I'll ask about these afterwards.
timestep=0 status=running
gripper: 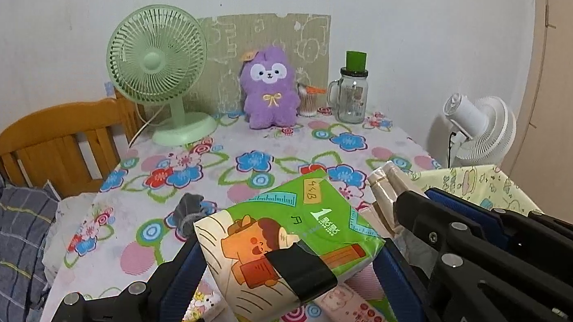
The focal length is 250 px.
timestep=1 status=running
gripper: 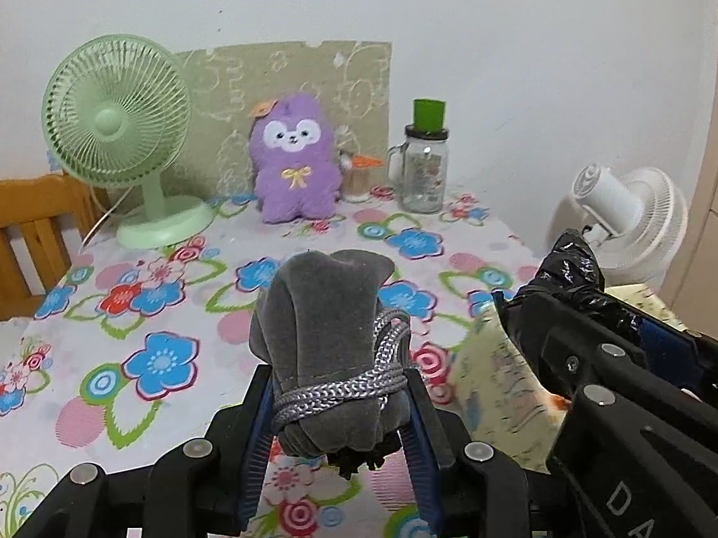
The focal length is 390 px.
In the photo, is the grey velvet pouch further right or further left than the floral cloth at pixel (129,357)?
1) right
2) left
1)
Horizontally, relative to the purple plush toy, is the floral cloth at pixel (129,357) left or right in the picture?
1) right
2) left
2)
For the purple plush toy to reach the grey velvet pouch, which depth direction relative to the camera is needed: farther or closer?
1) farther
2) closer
2)
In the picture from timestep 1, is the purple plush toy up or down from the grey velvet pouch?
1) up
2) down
1)
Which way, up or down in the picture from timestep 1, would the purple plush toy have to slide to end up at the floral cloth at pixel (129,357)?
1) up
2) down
2)
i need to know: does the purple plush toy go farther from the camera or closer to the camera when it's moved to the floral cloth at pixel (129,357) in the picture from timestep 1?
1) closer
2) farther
1)
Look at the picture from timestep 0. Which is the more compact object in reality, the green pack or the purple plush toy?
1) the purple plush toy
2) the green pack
2)
